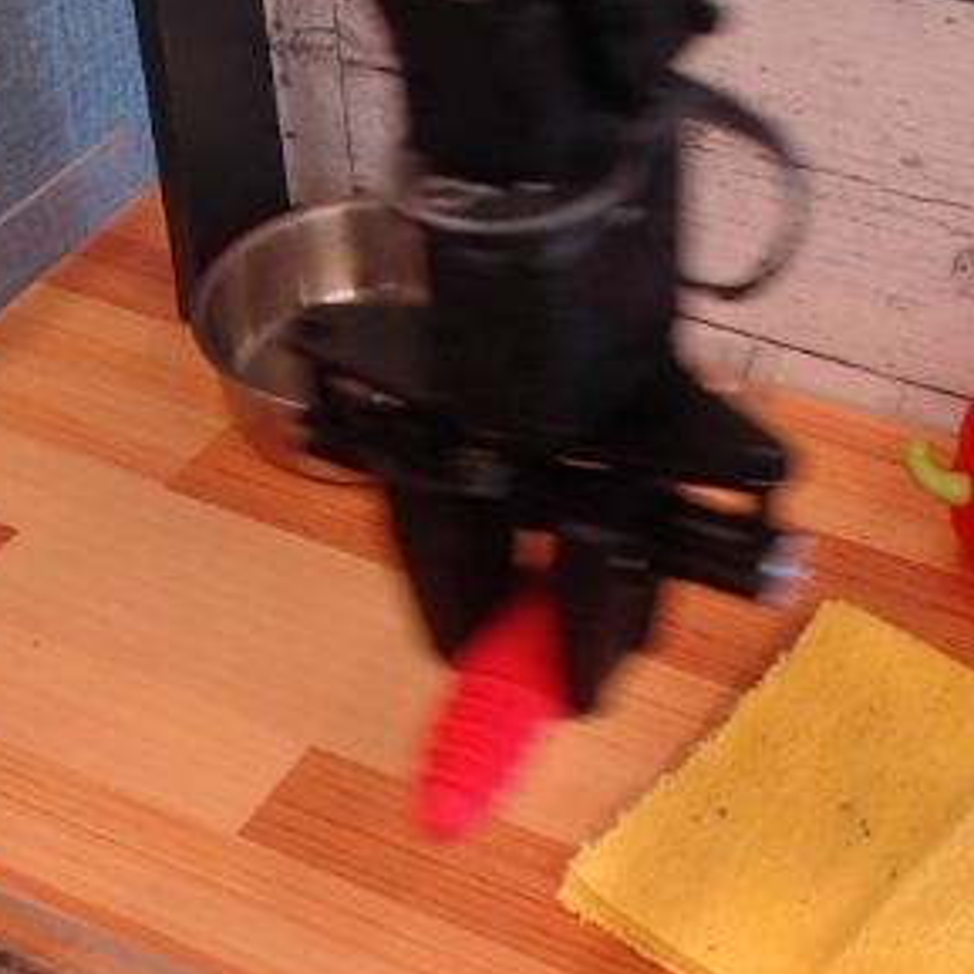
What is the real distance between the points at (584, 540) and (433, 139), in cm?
7.5
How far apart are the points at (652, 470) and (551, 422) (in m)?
0.021
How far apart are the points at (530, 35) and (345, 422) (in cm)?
10.3
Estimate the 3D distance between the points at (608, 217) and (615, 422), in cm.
4.0
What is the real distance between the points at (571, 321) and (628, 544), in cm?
4.2
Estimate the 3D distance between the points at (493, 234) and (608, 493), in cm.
5.9
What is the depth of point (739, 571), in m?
0.361
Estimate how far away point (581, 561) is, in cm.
36.5
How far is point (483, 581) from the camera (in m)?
0.402
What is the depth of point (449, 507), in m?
0.379
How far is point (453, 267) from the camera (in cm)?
33.9
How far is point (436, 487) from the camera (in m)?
0.372
